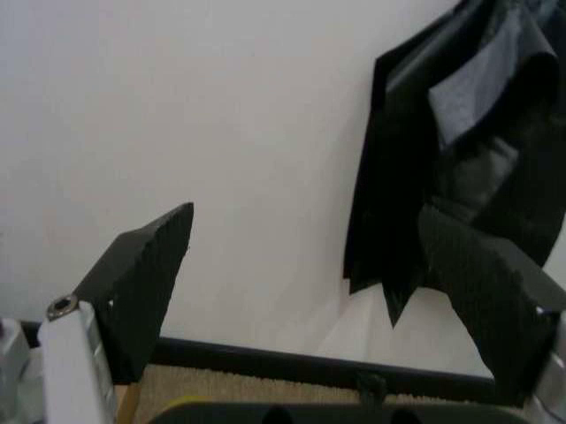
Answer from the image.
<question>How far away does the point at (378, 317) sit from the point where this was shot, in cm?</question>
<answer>54.2cm</answer>
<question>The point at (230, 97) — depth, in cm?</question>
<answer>40.5cm</answer>
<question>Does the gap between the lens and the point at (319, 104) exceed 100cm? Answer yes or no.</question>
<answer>no</answer>
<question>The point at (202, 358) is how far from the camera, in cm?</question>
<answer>55.9cm</answer>
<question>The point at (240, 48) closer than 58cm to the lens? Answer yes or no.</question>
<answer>yes</answer>
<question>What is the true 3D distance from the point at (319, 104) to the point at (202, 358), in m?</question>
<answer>0.415m</answer>
